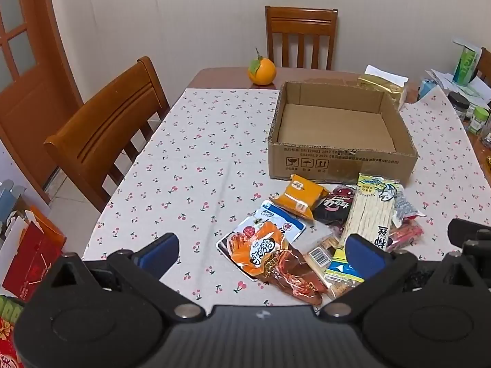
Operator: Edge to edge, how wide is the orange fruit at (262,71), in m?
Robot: 0.080 m
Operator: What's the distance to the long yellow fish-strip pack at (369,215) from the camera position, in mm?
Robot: 334 mm
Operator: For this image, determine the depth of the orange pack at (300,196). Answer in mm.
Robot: 379 mm
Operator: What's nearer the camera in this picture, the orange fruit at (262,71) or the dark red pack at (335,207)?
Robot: the dark red pack
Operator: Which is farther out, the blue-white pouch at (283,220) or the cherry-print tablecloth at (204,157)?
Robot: the cherry-print tablecloth
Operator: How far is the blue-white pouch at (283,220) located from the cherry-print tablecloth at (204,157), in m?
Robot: 0.212 m
